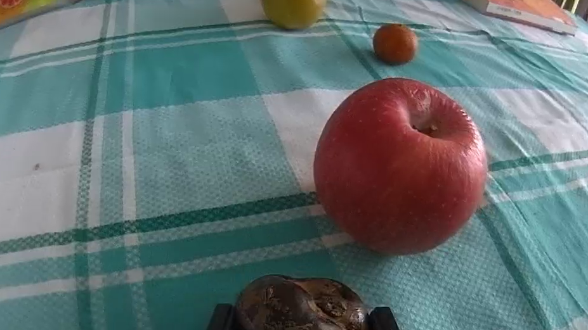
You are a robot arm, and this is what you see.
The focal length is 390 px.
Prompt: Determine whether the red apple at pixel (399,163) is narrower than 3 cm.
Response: no

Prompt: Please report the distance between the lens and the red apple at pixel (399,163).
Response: 12.1 cm

